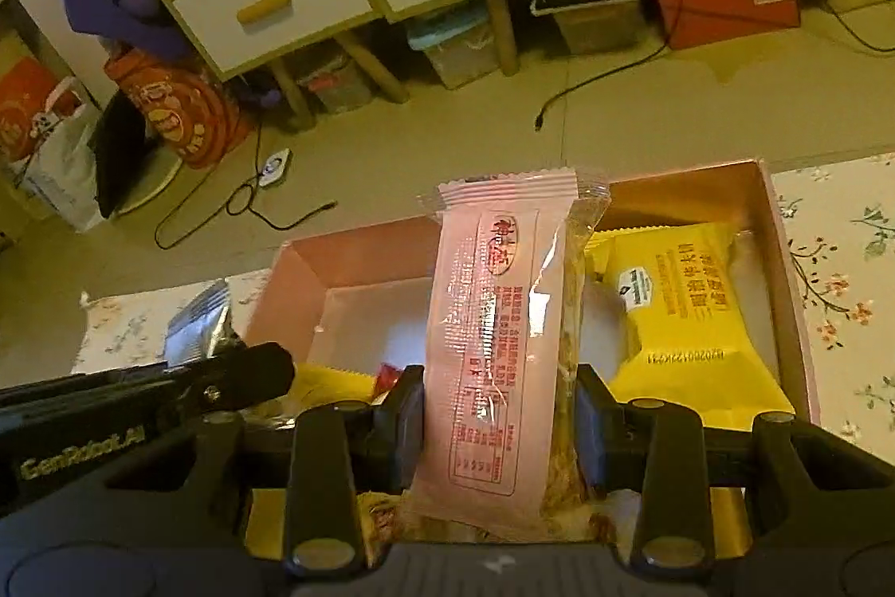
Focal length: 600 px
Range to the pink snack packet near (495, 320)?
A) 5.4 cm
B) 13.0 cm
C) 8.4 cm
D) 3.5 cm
B) 13.0 cm

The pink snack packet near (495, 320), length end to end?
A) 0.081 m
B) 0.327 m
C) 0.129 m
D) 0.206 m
A) 0.081 m

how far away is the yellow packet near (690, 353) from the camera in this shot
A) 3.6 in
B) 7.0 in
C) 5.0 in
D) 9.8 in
B) 7.0 in

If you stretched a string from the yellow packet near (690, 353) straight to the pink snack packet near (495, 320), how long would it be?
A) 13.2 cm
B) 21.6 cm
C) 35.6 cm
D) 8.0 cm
D) 8.0 cm

